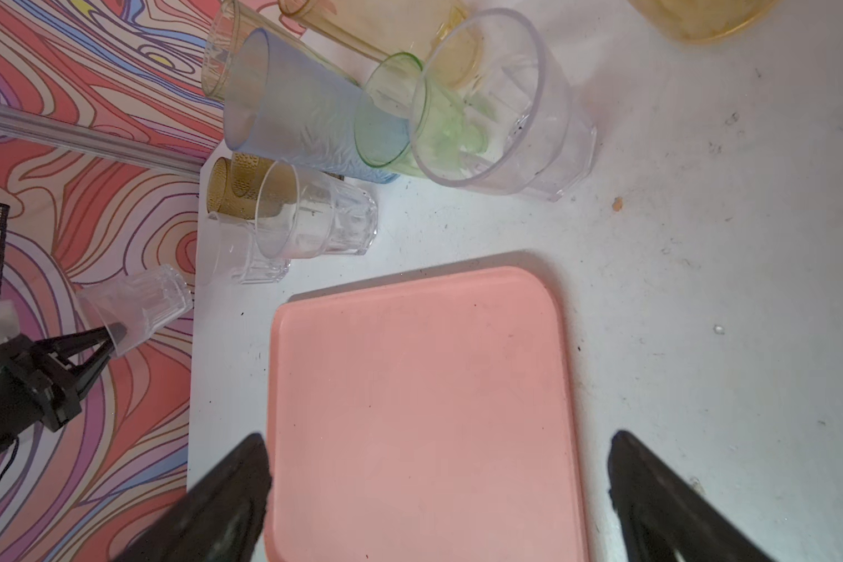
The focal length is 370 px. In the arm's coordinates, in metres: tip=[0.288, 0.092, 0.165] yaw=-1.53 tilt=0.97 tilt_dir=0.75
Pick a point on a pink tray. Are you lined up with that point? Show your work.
Pink tray: at (422, 433)
Where the gripper would land, going straight down: (621, 382)
Offset right in the image ≈ -0.151 m
Offset up in the image ≈ -0.048 m
Image right, in the arm's axes = (cos(yaw), sin(yaw)) = (cos(-1.53), sin(-1.53)) = (0.041, -0.999)
Image up, in the arm's axes = (-sin(yaw), cos(yaw)) = (0.999, 0.041)
Move = offset right * image right + offset up * image up = -0.151 * (0.041, -0.999) + (-0.048) * (0.999, 0.041) = (-0.054, 0.149) m
Goal = tip + move = (0.288, 0.092) + (-0.054, 0.149) = (0.234, 0.241) m
Distance to move = sqrt((-0.054)^2 + 0.149^2) = 0.158 m
Lined up (within 0.02 m)? 0.158 >= 0.02, so no
